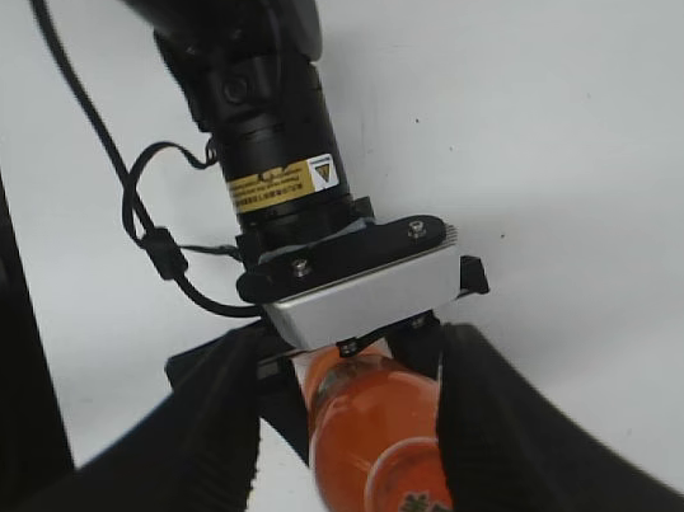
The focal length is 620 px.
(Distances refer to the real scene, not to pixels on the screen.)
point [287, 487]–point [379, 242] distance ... 23cm.
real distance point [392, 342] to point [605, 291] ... 19cm.
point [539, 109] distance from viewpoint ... 42cm.
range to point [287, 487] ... 39cm.
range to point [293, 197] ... 26cm.
